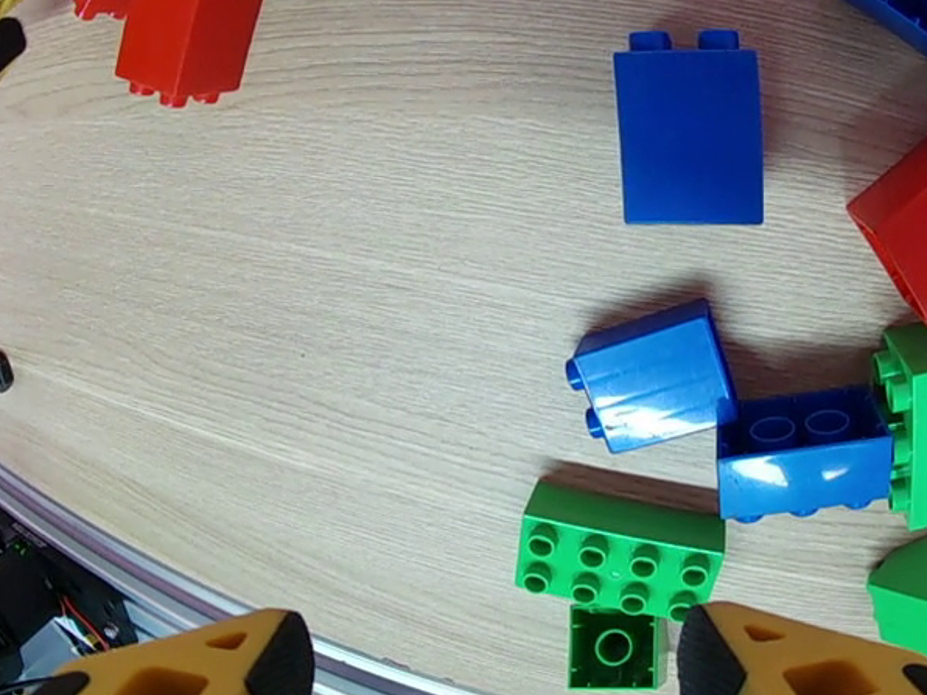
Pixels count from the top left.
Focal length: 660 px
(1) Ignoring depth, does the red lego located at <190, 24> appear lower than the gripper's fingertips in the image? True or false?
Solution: False
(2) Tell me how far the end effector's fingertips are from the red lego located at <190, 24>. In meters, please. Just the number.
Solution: 0.173
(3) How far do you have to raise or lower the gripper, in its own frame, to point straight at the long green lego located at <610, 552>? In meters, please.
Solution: down by 0.063
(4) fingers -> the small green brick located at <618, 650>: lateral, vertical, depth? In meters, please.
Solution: right by 0.044; down by 0.110; forward by 0.070
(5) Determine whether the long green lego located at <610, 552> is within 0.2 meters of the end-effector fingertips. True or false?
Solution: True
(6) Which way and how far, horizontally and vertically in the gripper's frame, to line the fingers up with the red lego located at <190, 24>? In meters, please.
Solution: left by 0.087; up by 0.087
